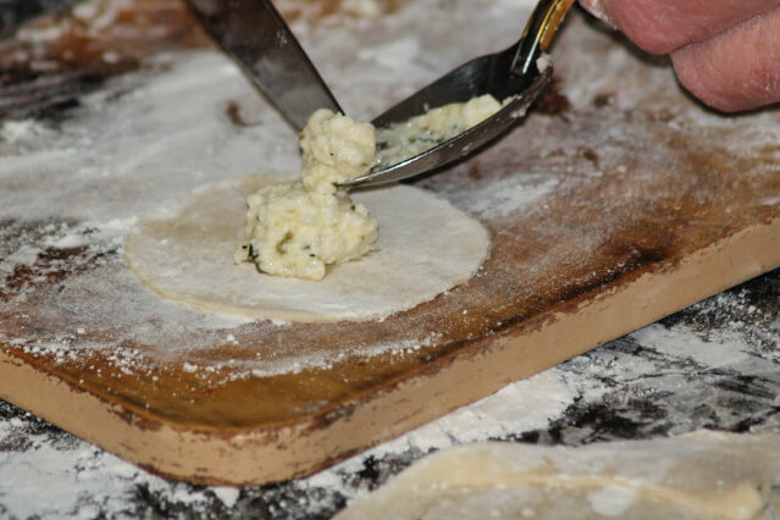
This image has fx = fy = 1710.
viewer distance to the rolled dough @ (343,293)	38.7 cm
real length of the rolled dough @ (343,293)	8.4 cm
the rolled dough @ (343,293) → the metal spoon @ (486,79) length	8.4 cm
the metal spoon distance from lens	44.1 cm
